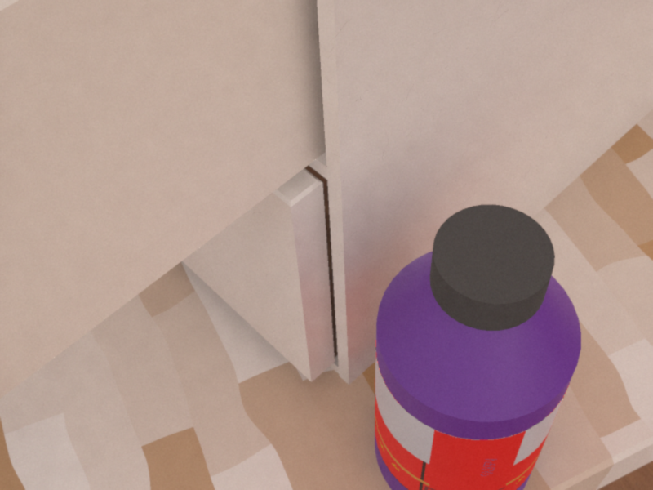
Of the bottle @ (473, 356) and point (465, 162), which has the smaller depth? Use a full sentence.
Between point (465, 162) and the bottle @ (473, 356), the nearer to the camera turns out to be the bottle @ (473, 356).

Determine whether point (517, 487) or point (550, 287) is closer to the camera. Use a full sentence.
Between point (517, 487) and point (550, 287), the lens is nearest to point (550, 287).

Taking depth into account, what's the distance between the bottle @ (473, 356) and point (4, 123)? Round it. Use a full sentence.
The direct distance between the bottle @ (473, 356) and point (4, 123) works out to 0.13 m.

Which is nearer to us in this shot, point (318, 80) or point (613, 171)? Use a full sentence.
Of point (318, 80) and point (613, 171), the lower depth value goes to point (318, 80).

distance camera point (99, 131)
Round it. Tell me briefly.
Measured from the camera, point (99, 131) is 0.17 m away.

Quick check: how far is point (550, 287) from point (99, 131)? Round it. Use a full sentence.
The segment joining point (550, 287) and point (99, 131) has a length of 0.13 m.

